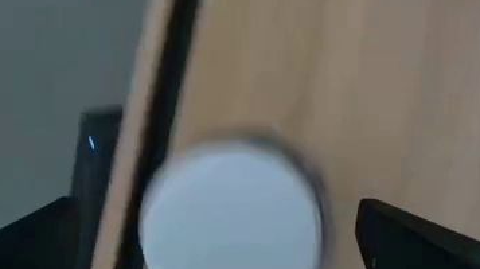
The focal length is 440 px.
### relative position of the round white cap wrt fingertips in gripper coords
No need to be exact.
right: 2 millimetres, down: 7 millimetres, forward: 8 millimetres

